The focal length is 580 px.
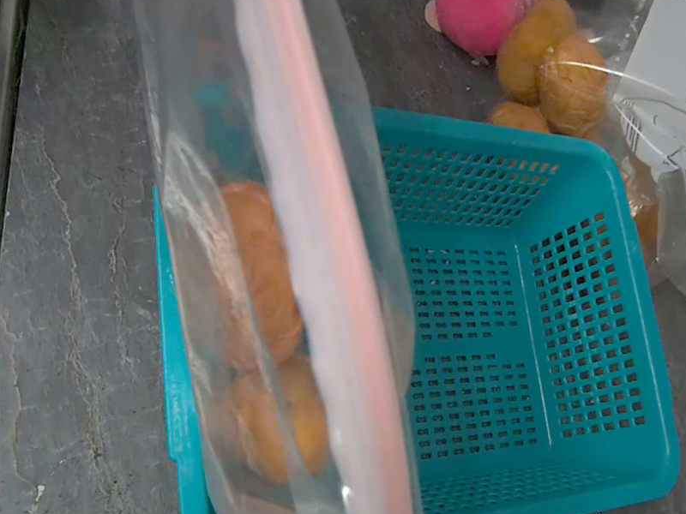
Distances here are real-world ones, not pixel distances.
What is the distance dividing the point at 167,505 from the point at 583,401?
324 mm

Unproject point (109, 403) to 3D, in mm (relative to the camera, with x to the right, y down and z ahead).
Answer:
(-147, 89, 378)

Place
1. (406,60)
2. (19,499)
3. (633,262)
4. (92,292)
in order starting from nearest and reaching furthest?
(19,499), (92,292), (633,262), (406,60)

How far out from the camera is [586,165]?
459 millimetres

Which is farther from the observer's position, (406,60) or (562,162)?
(406,60)

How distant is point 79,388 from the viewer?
14.80 inches

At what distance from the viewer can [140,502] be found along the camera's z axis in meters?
0.361

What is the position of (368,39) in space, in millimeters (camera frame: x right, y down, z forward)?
(27, -178, 556)

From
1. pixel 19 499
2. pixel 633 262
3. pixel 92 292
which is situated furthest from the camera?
pixel 633 262

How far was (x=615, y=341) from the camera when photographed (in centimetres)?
43.1

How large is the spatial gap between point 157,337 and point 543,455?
317 millimetres

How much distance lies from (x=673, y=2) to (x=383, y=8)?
0.819 feet

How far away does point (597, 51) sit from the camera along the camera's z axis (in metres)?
0.464

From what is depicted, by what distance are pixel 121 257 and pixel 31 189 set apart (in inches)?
2.61

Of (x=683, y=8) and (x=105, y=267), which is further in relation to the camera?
(x=683, y=8)

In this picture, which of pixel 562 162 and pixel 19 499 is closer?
pixel 19 499

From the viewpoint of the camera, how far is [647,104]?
17.31 inches

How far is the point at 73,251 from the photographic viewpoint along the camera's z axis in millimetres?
405

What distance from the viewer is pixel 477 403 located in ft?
1.498

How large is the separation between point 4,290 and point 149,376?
96 millimetres

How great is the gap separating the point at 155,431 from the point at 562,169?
35.3cm

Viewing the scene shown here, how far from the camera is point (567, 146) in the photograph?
44.7 centimetres

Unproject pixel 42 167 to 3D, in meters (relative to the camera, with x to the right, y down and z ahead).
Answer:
(-0.195, -0.050, 0.420)
